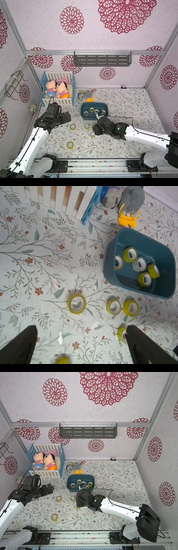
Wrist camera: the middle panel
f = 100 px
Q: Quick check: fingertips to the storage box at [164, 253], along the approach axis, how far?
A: ~11.3 in
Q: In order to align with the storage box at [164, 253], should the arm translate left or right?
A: Right
